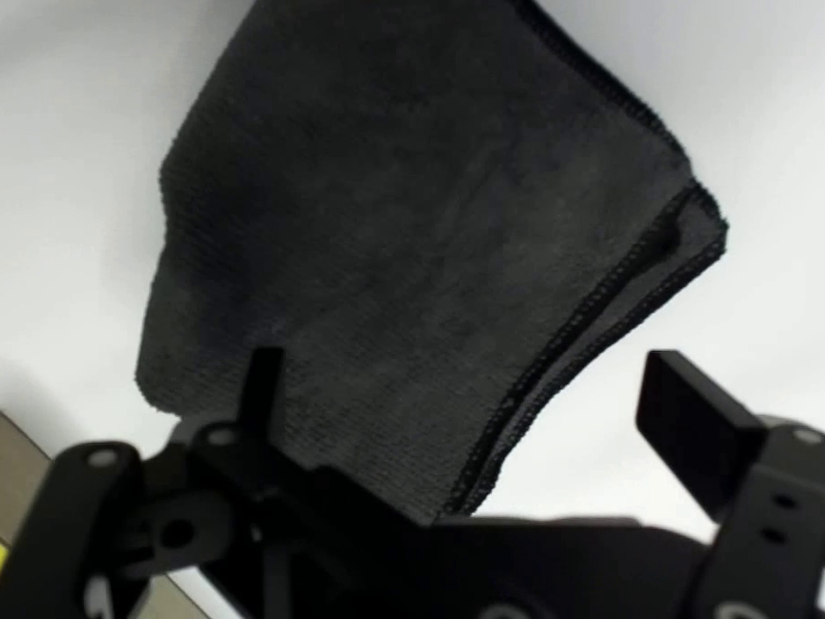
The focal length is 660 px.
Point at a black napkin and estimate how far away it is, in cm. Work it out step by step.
Position in the image: (443, 211)
Edges: (213, 74), (549, 399)
Apparent size = √((549 − 213)² + (399 − 74)²) = 467 px
True size ≈ 15.3 cm
Distance = focal length × true size / apparent size = 660 × 15.3 / 467 = 21.6 cm
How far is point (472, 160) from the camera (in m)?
0.20
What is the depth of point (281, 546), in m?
0.09
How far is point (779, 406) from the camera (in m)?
0.26
